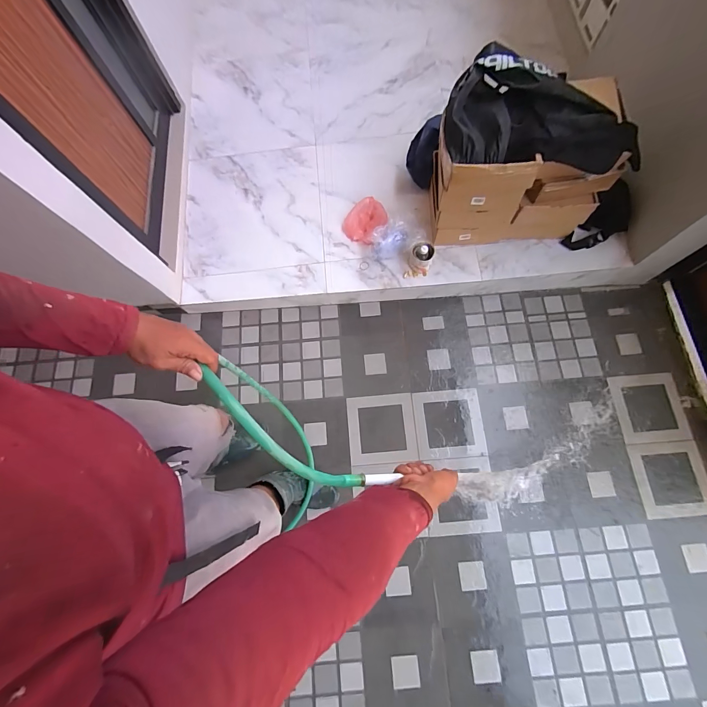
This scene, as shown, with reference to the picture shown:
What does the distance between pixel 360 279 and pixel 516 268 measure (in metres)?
0.614

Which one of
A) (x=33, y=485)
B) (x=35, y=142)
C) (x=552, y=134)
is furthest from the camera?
(x=552, y=134)

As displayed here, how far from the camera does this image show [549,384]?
132.8 cm

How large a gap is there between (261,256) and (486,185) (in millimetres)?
871

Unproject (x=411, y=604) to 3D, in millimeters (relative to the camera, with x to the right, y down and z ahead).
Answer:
(193, 831, 1142)

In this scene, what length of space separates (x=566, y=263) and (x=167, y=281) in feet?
5.076

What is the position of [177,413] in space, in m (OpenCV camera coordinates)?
(-0.352, 0.120, 0.689)

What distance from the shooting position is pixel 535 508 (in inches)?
47.43

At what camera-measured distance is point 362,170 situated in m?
1.519

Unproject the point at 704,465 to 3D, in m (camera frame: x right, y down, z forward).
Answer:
(1.260, 0.404, 1.240)

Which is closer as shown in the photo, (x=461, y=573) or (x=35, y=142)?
(x=35, y=142)

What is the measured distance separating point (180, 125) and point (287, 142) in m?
0.505

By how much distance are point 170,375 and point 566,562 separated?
1599mm

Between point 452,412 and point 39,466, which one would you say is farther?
point 452,412

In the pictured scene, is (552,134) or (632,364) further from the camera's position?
(632,364)

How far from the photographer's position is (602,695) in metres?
1.038

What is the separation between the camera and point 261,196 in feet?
4.893

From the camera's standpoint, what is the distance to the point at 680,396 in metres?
1.318

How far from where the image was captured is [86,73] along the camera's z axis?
1.099 m

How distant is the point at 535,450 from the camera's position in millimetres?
1222

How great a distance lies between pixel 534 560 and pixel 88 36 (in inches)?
89.93

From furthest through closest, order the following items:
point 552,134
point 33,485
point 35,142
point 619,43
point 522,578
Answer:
1. point 619,43
2. point 522,578
3. point 552,134
4. point 35,142
5. point 33,485

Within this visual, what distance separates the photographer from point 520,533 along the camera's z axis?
1.181m
